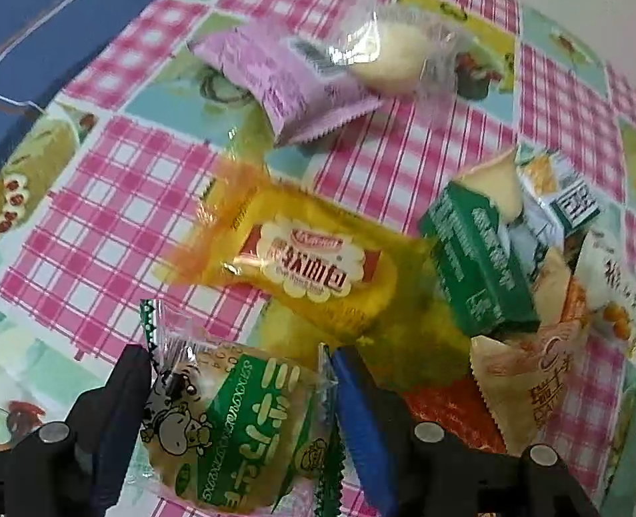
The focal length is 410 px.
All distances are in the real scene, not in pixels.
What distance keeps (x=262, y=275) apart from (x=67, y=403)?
10.7cm

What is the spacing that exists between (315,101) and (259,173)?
0.195ft

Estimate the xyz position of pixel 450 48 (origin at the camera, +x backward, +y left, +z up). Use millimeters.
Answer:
(-243, -96, 139)

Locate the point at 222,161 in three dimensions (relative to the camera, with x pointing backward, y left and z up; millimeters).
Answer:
(-211, 50, 52)

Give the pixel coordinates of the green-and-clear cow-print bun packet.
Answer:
(239, 435)

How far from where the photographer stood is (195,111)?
0.728 feet

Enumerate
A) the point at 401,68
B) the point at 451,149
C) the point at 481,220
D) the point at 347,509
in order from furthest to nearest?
the point at 451,149
the point at 401,68
the point at 481,220
the point at 347,509

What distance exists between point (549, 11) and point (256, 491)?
1.633 feet

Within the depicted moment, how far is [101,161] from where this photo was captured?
198 mm

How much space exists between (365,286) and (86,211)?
145 millimetres

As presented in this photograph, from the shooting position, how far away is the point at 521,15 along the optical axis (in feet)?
1.078

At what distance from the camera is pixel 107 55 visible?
0.229 metres

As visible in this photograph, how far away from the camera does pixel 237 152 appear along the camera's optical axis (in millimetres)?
215

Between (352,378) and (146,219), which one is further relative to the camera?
(146,219)

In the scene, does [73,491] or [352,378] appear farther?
[352,378]

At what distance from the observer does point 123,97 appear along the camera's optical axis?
0.216m

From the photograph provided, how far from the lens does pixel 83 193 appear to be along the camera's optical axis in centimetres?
19.0

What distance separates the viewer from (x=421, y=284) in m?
0.209
